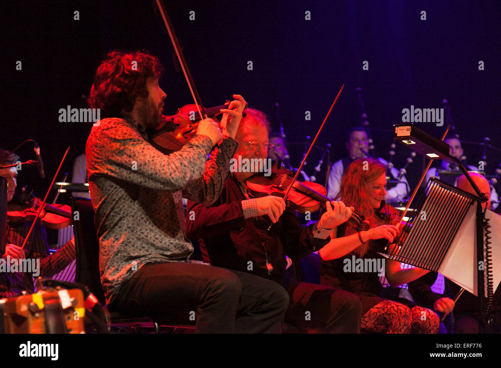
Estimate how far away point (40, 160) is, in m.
3.371
